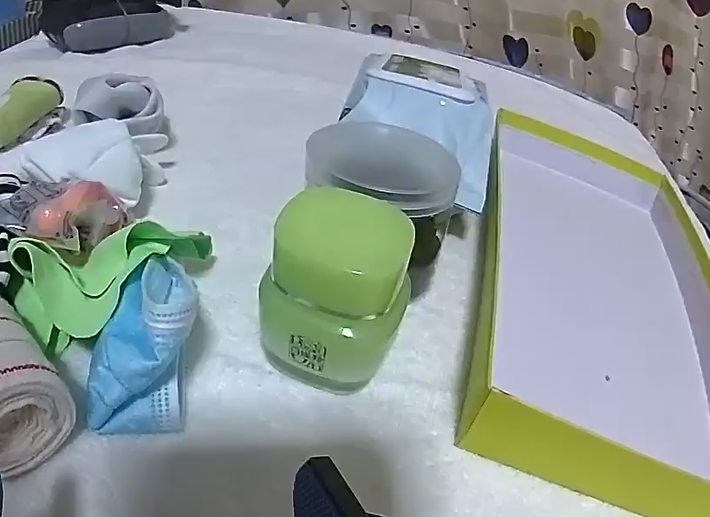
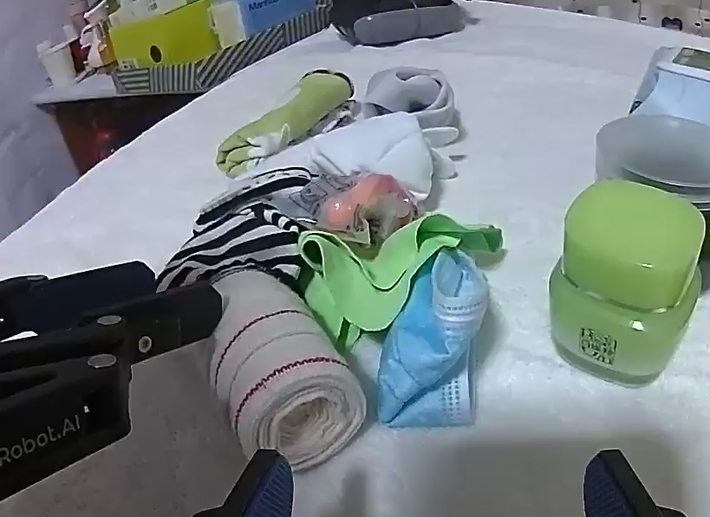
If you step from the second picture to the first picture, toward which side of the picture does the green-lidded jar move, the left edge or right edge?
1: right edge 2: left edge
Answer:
2
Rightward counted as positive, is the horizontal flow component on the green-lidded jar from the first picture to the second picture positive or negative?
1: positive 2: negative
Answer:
1
